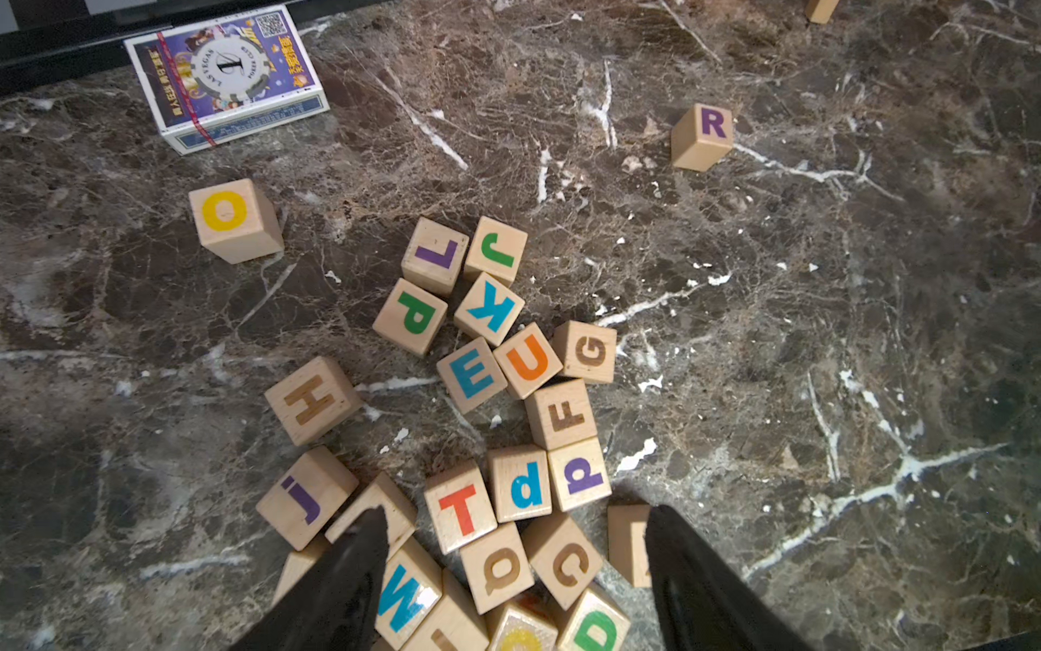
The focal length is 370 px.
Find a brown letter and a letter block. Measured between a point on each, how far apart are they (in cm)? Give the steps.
Brown letter: pixel (572, 550), depth ≈ 18.5 cm
Letter block: pixel (312, 489), depth ≈ 17.1 cm
Gap across the image ≈ 12.9 cm
Depth gap = 18.5 - 17.1 = 1.4 cm
Straight-line distance = √(gap across the image² + depth gap²) = √(12.9² + 1.4²) = 13.0 cm
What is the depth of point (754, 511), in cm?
23.9
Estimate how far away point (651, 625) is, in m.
0.213
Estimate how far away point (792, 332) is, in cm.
27.0
